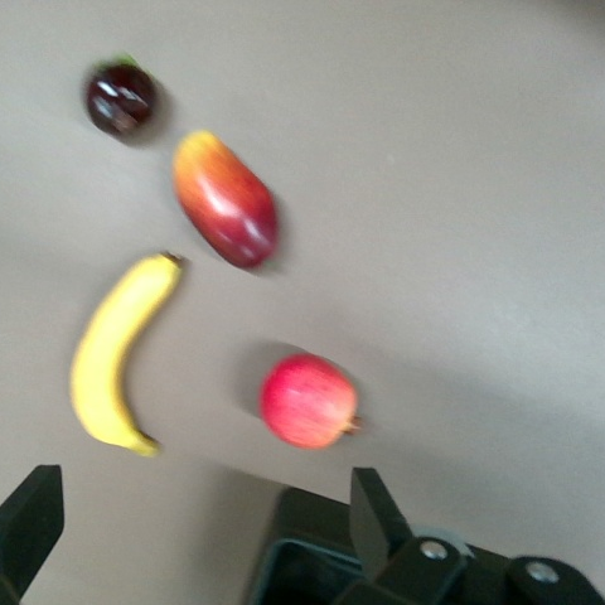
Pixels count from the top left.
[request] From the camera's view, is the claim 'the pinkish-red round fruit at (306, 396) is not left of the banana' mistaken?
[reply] No
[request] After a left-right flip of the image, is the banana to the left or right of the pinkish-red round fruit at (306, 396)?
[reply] Right
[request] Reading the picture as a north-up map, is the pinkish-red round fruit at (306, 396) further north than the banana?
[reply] No
